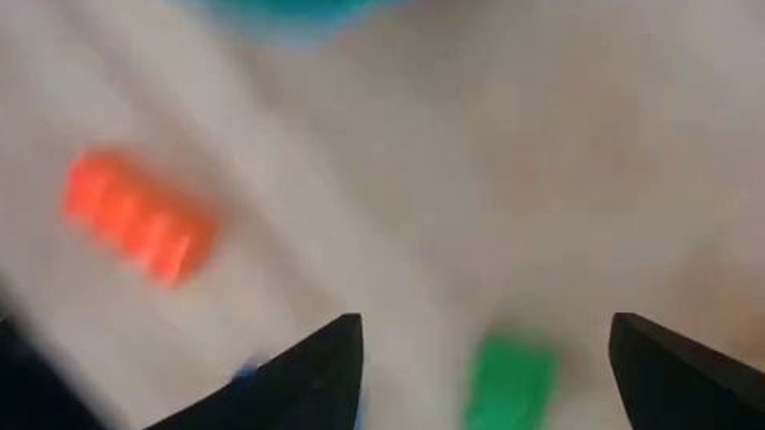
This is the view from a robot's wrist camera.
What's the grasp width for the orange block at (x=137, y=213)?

approx. 3.6 centimeters

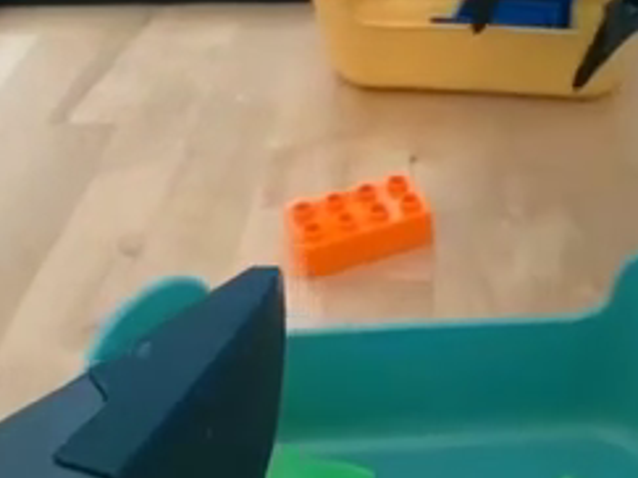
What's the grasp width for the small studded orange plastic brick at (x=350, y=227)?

approx. 3.4 centimeters

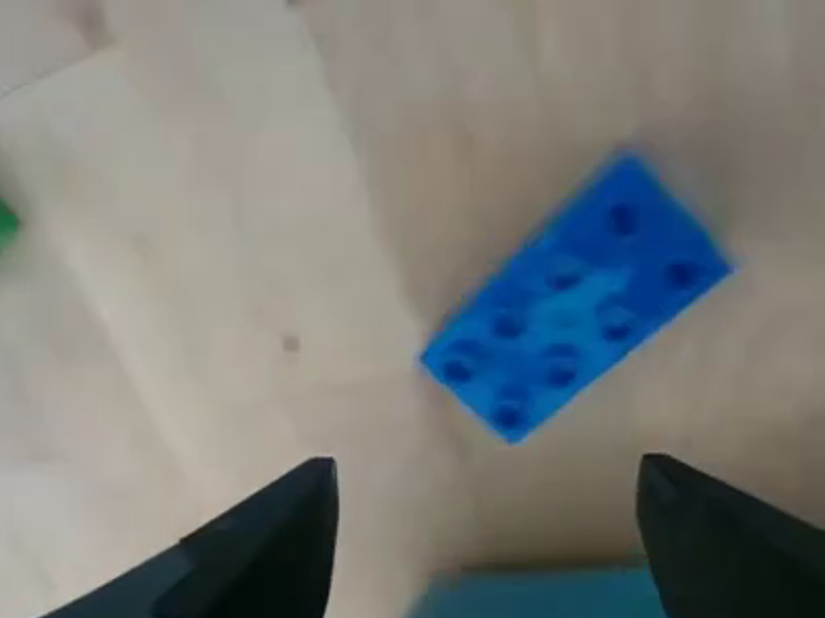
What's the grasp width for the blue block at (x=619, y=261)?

approx. 3.0 centimeters

